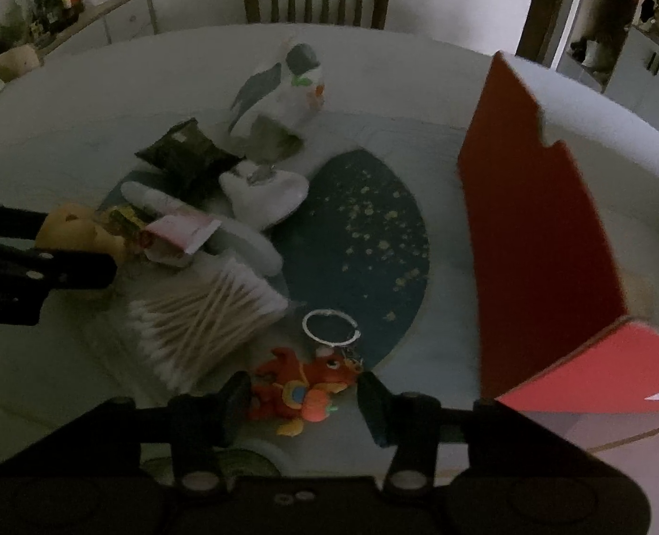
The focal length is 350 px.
The estimated depth of pixel (54, 360) from the camera is 15 cm.
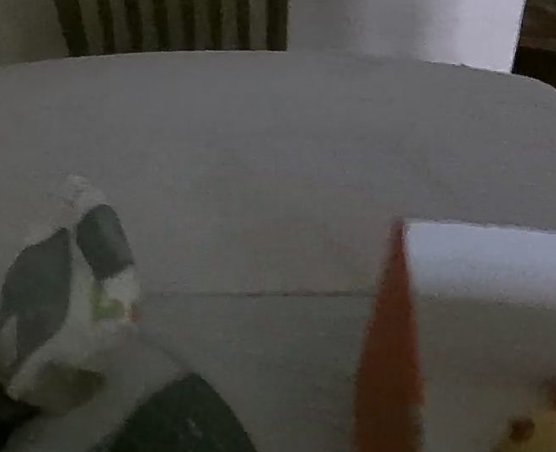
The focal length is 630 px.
The estimated depth of pixel (186, 61) from the camera is 51 cm.
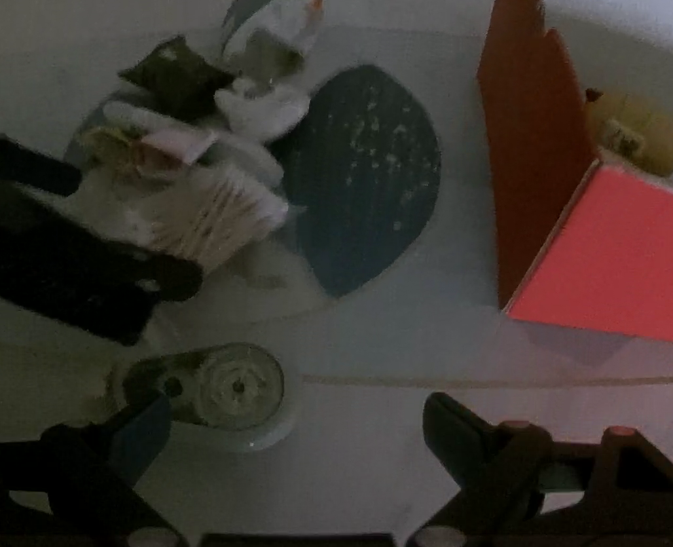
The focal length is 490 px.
The estimated depth of pixel (182, 373) from the camera is 19 cm.
